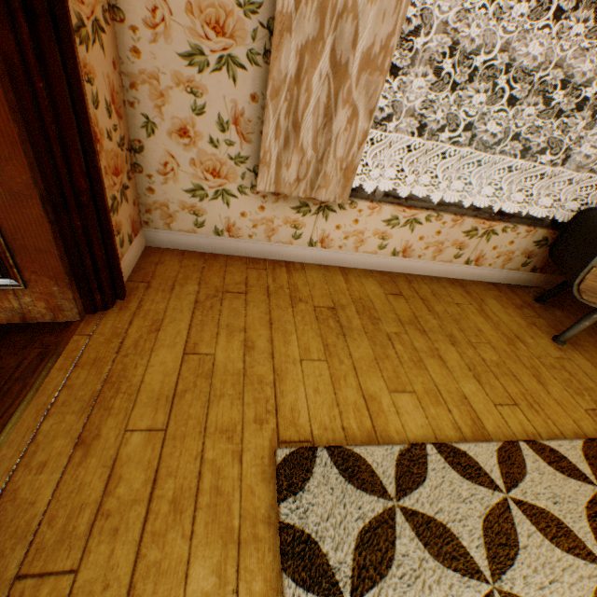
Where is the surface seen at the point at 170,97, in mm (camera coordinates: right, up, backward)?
(-809, 1268, -1883)

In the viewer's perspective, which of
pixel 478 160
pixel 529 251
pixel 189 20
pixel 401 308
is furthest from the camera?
pixel 478 160

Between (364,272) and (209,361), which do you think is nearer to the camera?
(209,361)

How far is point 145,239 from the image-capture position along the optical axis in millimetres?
2443

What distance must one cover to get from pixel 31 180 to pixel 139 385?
1025 millimetres

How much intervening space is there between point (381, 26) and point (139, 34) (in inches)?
54.0

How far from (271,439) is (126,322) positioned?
113 cm

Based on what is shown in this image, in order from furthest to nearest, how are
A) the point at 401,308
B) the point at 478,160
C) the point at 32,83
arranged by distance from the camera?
the point at 478,160, the point at 401,308, the point at 32,83

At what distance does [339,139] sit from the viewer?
204 cm

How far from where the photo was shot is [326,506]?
4.00ft

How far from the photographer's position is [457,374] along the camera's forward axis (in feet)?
6.59

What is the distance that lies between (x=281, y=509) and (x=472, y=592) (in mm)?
750

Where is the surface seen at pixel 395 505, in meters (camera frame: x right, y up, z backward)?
(0.42, -0.88, -1.27)

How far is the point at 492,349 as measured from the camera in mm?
2295

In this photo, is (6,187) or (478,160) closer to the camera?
(6,187)

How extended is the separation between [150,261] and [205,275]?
44 centimetres

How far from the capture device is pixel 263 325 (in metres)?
2.02

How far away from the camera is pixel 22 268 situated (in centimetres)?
148

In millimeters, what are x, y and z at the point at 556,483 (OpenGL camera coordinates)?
(1290, -926, -1493)

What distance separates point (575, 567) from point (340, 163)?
243cm

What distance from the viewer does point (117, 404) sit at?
1415mm

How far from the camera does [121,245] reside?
1.99m

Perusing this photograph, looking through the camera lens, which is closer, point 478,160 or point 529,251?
point 529,251
